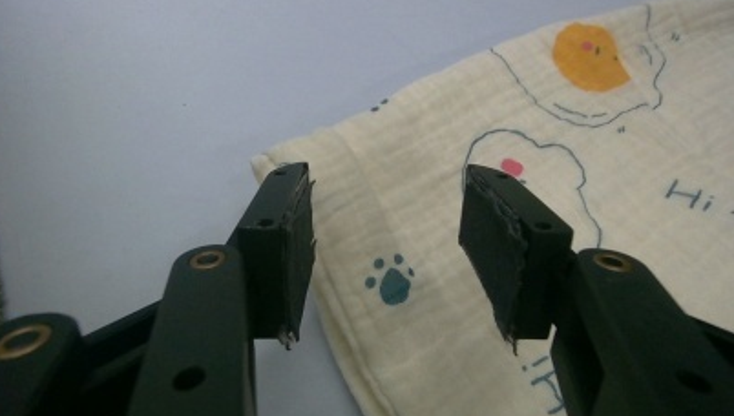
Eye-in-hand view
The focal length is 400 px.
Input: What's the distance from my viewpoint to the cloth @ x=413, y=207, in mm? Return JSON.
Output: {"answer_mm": 132}
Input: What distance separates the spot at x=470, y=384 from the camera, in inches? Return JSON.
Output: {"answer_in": 3.9}
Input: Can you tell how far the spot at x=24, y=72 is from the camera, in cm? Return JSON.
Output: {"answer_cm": 18.7}
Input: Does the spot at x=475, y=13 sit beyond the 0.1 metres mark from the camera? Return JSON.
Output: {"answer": true}
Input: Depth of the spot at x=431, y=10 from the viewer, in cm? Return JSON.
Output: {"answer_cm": 21.9}
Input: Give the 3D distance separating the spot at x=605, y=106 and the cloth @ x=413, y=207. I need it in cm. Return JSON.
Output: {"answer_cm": 10.6}
